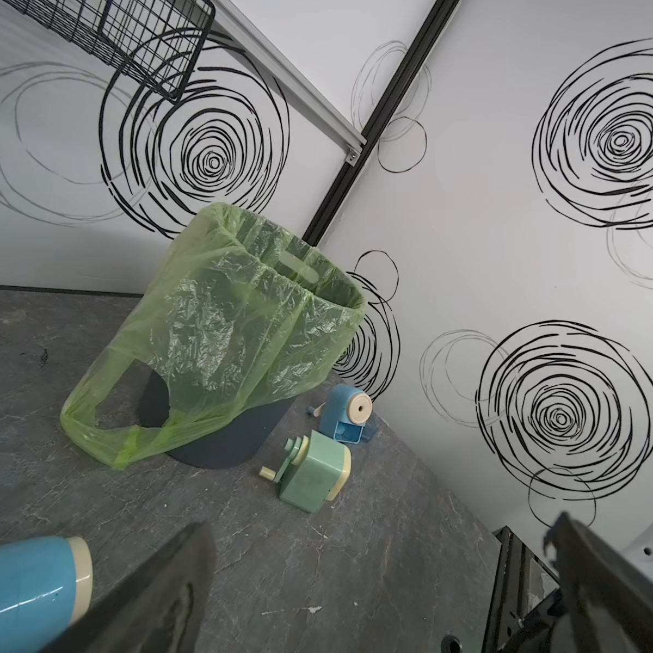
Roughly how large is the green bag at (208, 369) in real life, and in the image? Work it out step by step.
True span ≈ 29.8 cm
Opposite edges: (151, 455), (298, 238)
Span in pixels = √((298 - 151)² + (455 - 238)²) = 262 px
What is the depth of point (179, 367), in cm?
29.8
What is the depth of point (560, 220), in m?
0.697
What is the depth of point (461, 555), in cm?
59.3
